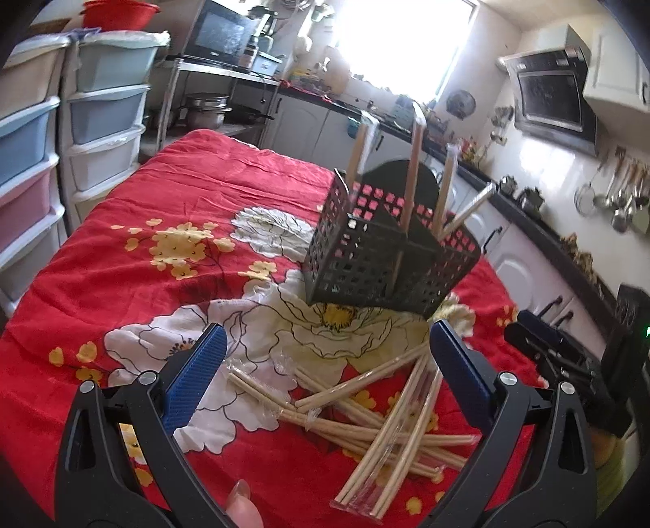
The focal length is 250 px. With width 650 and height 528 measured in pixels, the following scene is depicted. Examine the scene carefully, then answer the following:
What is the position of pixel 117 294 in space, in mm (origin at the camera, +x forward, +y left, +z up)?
(166, 185, -31)

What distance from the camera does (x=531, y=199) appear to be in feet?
3.322

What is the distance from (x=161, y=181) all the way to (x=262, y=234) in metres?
0.195

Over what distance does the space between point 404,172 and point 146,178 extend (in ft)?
1.216

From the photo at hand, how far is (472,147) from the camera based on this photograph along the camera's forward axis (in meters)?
1.749

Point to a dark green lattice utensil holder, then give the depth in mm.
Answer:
(385,260), 233 mm

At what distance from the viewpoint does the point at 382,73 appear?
1.875m

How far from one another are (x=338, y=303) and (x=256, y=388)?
123 millimetres

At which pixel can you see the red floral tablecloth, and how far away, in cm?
(171, 195), 29.5 cm

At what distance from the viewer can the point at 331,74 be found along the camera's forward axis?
72.41 inches

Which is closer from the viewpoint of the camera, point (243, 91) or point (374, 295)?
point (374, 295)

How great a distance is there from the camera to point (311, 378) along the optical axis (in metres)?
0.188

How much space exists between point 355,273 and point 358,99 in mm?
2336

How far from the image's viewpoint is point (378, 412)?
0.590ft

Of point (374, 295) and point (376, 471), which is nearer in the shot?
point (376, 471)

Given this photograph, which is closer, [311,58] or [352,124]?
[352,124]

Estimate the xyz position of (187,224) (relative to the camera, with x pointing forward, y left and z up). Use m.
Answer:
(0.264, 0.161, 0.041)

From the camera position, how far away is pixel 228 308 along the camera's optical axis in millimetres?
204

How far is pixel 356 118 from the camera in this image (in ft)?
5.300
